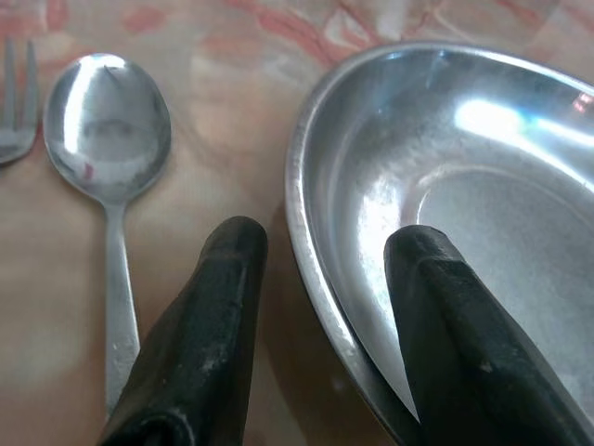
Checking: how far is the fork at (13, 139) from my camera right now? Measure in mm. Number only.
123
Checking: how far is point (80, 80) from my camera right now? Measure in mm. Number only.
131
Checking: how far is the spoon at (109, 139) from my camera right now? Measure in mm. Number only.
124
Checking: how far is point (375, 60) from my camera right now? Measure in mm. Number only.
138
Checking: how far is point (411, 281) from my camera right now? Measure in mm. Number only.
78
